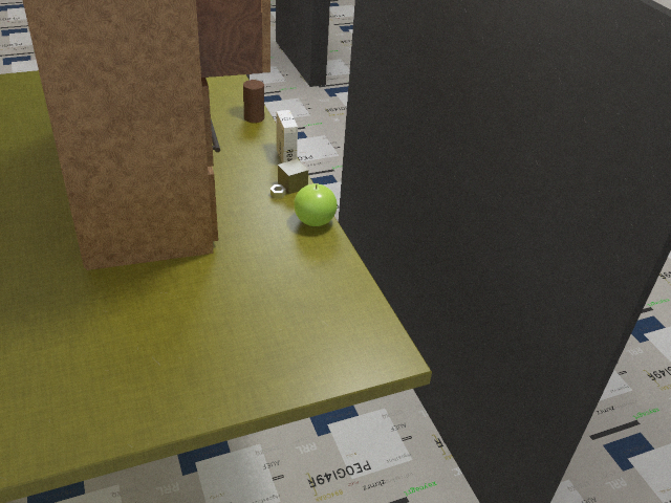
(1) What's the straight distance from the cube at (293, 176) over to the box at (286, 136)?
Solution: ~10 centimeters.
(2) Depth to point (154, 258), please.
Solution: ~116 centimeters.
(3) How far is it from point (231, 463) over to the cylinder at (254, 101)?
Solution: ~93 centimeters.
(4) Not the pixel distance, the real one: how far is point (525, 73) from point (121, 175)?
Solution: ~72 centimeters.
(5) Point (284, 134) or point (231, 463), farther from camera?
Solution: Point (231, 463).
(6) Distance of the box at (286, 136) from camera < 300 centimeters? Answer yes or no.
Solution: Yes.
